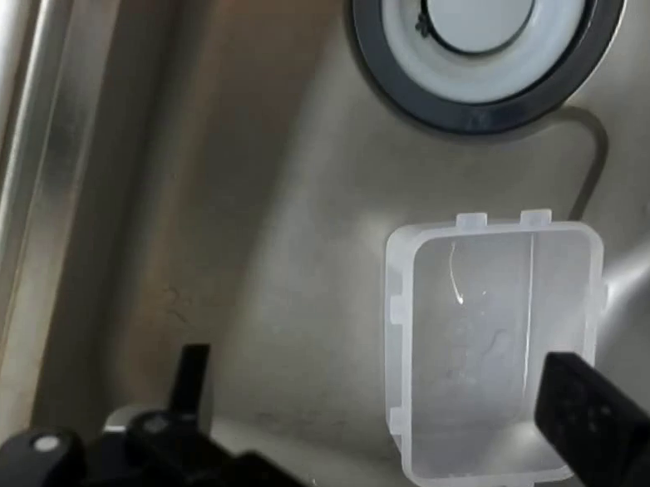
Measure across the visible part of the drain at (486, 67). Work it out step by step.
True size: about 15.9 cm
Edges: (364, 67), (594, 67)
Apparent size = 594 - 364 = 230 px
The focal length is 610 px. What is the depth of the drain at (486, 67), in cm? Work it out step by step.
Distance from the camera = focal length * true size / apparent size = 610 * 15.9 / 230 = 42.2 cm
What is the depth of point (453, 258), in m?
0.441
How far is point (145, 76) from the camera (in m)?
0.340
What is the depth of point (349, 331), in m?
0.455
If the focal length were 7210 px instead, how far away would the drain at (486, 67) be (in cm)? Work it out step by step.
Distance from the camera = focal length * true size / apparent size = 7210 * 15.9 / 230 = 498.4 cm
